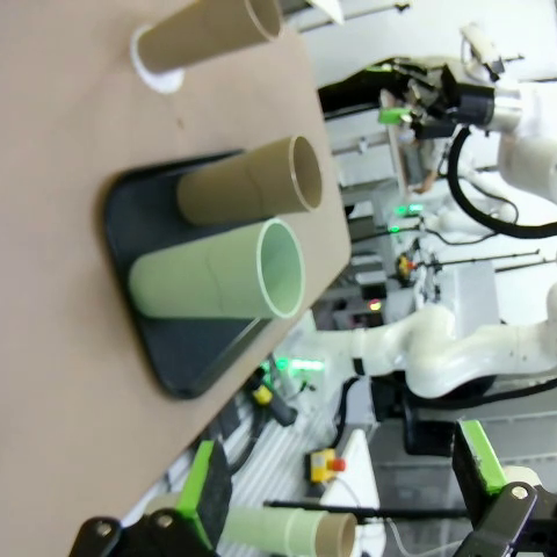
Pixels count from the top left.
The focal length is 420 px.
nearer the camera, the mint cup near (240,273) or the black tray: The mint cup
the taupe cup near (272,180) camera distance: 414mm
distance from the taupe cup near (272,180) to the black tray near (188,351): 217mm
